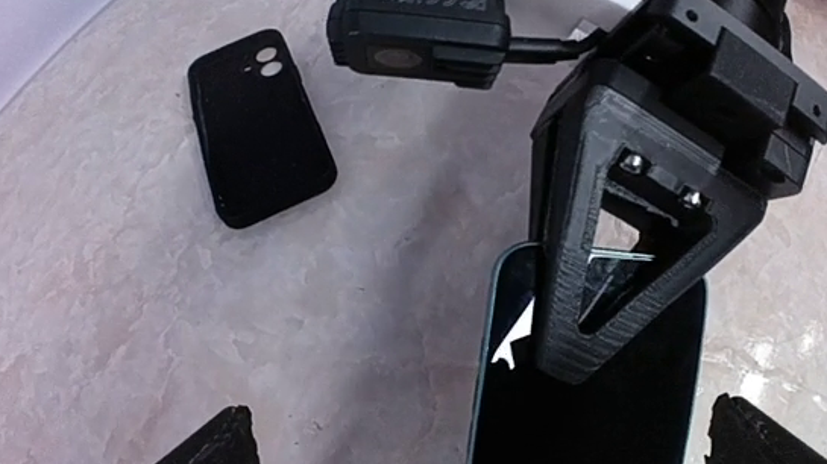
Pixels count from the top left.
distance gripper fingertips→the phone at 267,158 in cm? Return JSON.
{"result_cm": 25.6}
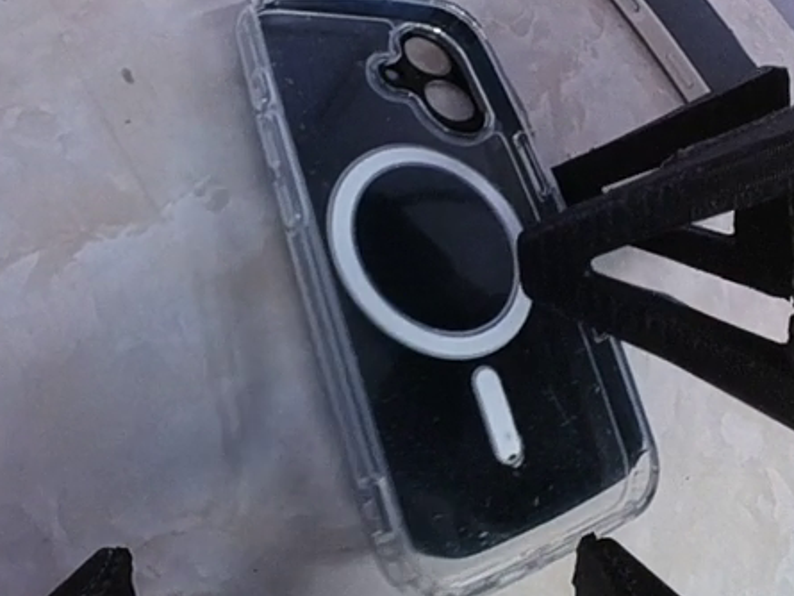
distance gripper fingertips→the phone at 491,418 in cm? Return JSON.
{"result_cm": 5.7}
